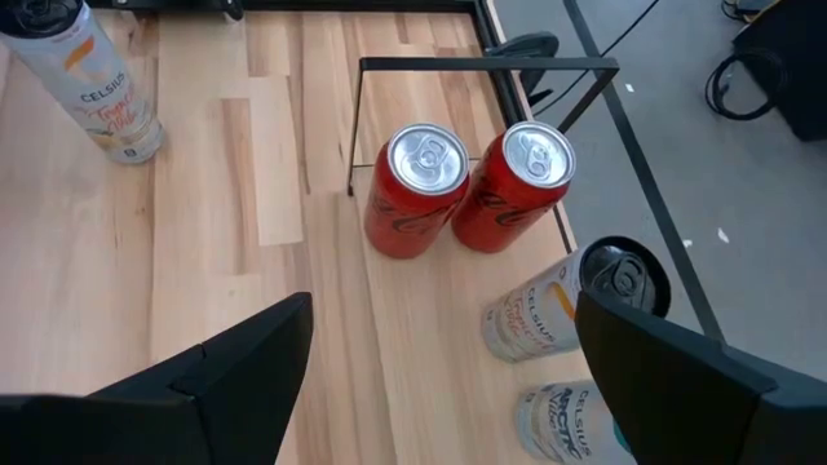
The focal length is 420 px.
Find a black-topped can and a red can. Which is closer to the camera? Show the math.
Black-topped can: at (613, 269), depth: about 23.2 cm
Red can: at (523, 172), depth: about 28.4 cm
Depths: 23.2 < 28.4
Closer to the camera: black-topped can
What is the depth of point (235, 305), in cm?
37.7
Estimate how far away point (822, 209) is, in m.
1.706
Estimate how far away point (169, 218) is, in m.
0.395
